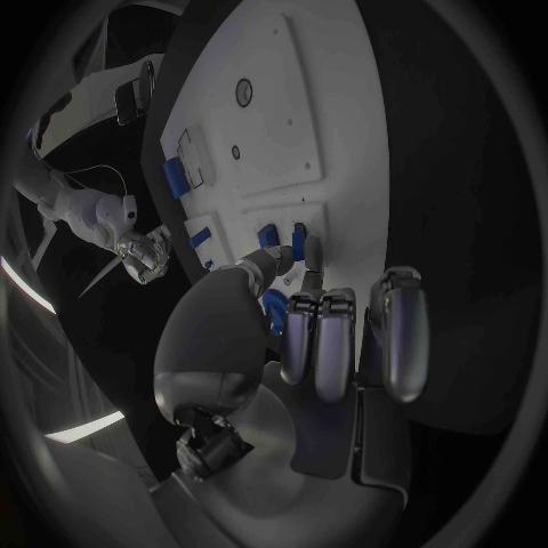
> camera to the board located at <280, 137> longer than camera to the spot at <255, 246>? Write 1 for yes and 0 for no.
0
